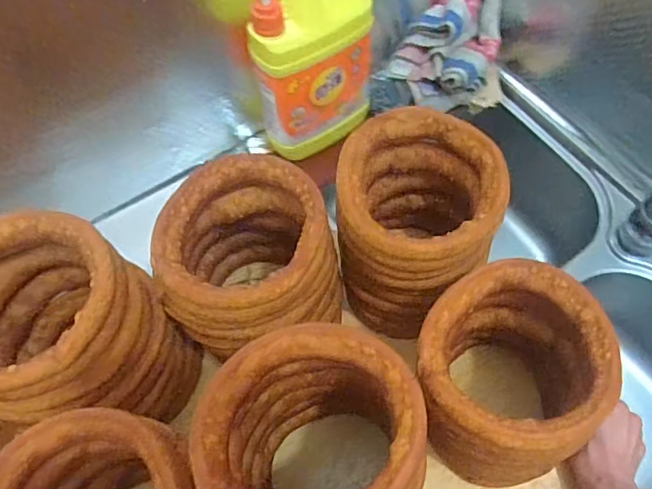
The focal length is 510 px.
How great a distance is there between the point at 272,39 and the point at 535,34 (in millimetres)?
431

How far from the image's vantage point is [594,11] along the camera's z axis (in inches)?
28.35

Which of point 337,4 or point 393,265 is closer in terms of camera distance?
point 393,265

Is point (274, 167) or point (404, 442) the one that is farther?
point (274, 167)

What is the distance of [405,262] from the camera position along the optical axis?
44.8 cm

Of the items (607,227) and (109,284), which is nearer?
(109,284)

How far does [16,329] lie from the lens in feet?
1.761

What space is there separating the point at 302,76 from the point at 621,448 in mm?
530

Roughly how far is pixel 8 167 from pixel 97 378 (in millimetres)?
553

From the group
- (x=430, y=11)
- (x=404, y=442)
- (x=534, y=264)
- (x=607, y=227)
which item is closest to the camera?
(x=404, y=442)

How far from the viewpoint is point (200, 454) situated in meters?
0.330

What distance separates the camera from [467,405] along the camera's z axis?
355 millimetres

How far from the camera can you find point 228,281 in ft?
2.156

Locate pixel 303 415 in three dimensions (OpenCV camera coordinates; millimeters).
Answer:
(-22, 179, 527)

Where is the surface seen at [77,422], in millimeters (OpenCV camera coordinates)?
(-182, 132, 389)

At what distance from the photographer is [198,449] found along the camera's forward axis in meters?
0.331

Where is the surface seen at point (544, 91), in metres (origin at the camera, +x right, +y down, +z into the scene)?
(0.339, -0.235, 0.790)

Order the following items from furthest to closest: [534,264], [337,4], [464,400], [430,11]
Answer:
[430,11] → [337,4] → [534,264] → [464,400]

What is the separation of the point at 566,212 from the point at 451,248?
1.482 ft

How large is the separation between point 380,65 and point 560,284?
21.51 inches

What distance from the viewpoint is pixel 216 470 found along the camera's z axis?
322mm

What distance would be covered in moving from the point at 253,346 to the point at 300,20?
392mm

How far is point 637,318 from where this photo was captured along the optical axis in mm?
750
